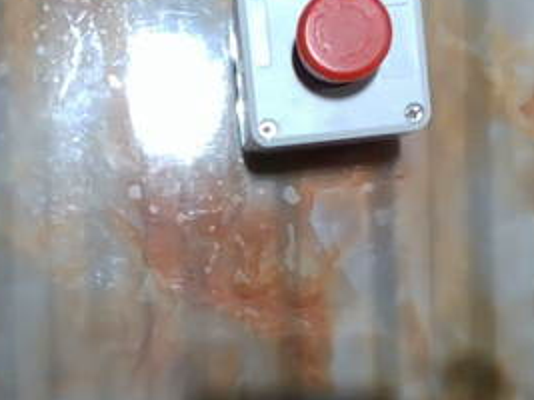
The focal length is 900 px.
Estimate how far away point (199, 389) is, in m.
0.431
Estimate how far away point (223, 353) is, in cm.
43.1
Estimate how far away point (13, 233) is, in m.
0.430
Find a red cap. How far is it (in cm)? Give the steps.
Location: (345, 25)
Edge pixels: (299, 35), (391, 35)
Size in the image = 391 - 299 = 92 px
Physical size ≈ 3.3 cm
Distance = focal length * physical size / size in the image = 900 * 3.3 / 92 = 32.3 cm
